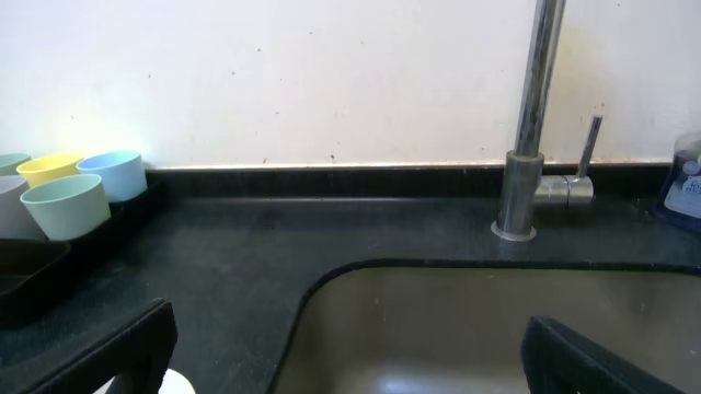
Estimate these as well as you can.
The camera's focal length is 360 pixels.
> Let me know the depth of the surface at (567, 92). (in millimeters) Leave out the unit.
417
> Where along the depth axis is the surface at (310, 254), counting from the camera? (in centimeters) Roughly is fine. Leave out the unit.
38
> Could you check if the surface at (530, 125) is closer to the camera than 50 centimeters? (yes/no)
yes
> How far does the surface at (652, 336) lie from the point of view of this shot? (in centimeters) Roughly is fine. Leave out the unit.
32
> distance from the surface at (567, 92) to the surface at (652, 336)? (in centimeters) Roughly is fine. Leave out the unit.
27
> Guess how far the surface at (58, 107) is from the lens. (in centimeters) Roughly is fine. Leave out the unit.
50
